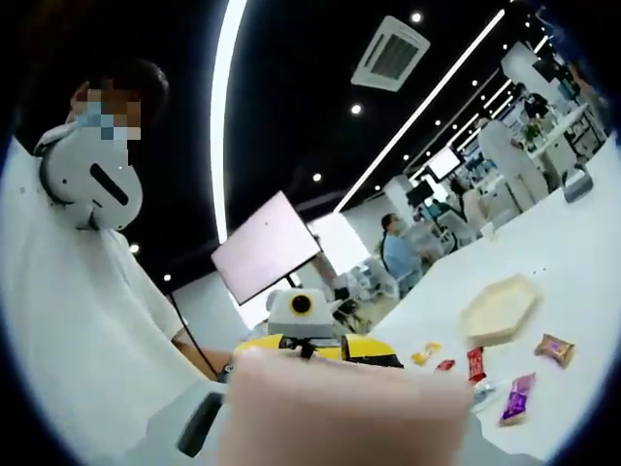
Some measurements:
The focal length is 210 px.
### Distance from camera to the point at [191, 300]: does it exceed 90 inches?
Yes.

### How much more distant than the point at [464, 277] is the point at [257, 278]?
In this image, the point at [257, 278] is behind the point at [464, 277] by roughly 15.1 inches.

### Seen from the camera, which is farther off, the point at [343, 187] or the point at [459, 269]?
Ranking the point at [343, 187] and the point at [459, 269] by depth, the farther comes out as the point at [343, 187].

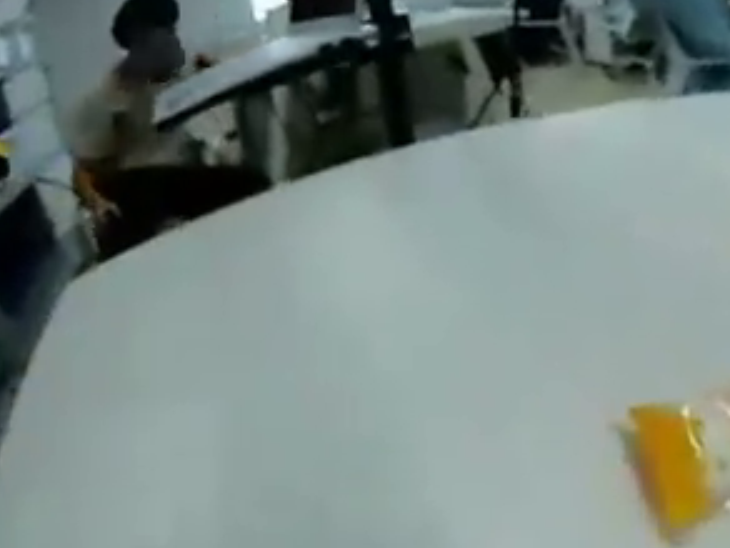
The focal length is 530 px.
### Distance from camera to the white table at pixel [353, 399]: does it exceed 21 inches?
No.

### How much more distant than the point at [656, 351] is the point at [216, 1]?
In this image, the point at [216, 1] is behind the point at [656, 351] by roughly 140.2 inches.

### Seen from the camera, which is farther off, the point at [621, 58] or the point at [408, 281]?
Ranking the point at [621, 58] and the point at [408, 281] by depth, the farther comes out as the point at [621, 58].

